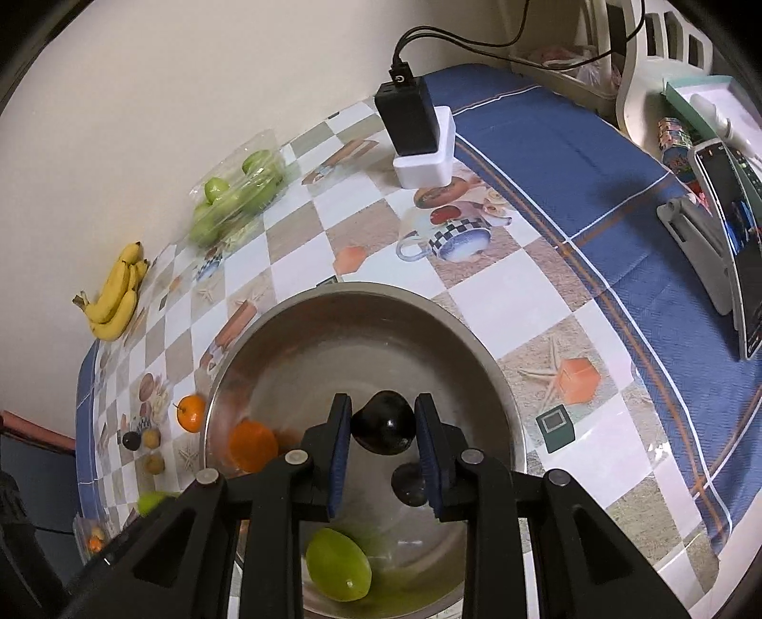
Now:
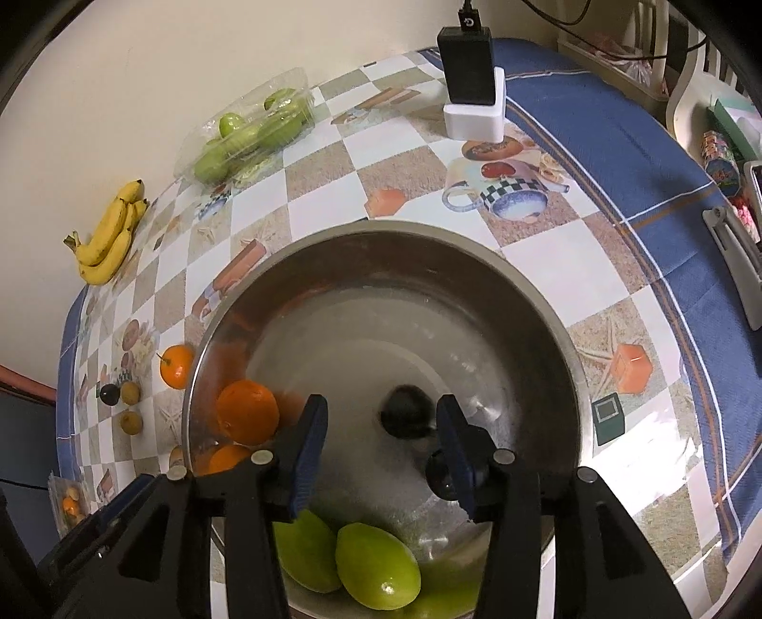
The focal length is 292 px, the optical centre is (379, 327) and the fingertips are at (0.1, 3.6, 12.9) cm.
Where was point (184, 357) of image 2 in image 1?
[197, 405]
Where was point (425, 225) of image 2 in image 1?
[374, 285]
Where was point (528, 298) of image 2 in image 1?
[462, 339]
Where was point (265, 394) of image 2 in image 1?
[266, 431]
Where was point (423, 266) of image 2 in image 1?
[380, 317]
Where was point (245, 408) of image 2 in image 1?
[251, 444]
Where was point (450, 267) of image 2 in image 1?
[401, 316]
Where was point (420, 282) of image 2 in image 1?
[379, 330]
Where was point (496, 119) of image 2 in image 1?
[441, 165]
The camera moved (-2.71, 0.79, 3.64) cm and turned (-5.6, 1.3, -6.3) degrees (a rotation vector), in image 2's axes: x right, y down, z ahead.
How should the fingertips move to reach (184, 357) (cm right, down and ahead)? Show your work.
Same point in image 1: (197, 405)
Lens distortion: too large to triangulate
Estimated depth ≈ 19.2 cm
Right of the camera ≈ -15.4 cm
Down from the camera ≈ 2.3 cm
Offset = (right, down, depth) - fingertips = (-15.4, 2.3, 19.2) - (0.1, 3.6, 12.9) = (-15.5, -1.3, 6.3) cm
Is that point where the fingertips would close? no
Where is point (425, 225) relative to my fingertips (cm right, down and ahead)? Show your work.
Same point in image 1: (374, 285)
Lens distortion: small
Without the rotation = (374, 285) rotated by (5.6, -1.3, 6.3) degrees = (374, 255)
Disparity in x = 374 - 425 = -51 px
Pixels from centre = 374 - 379 = -5 px
Depth = (focal length * move right - pixels from centre * move ahead) / disparity = (292 * (-2.71) - (-5) * 3.64) / (-51) = (-791.32 - (-18.2)) / (-51) = -773.12 / (-51) = 15.2 cm
Right of the camera ≈ 2.5 cm
Down from the camera ≈ -5.6 cm
Offset = (right, down, depth) - fingertips = (2.5, -5.6, 15.2) - (0.1, 3.6, 12.9) = (2.4, -9.2, 2.3) cm
Is that point where the fingertips would close? no
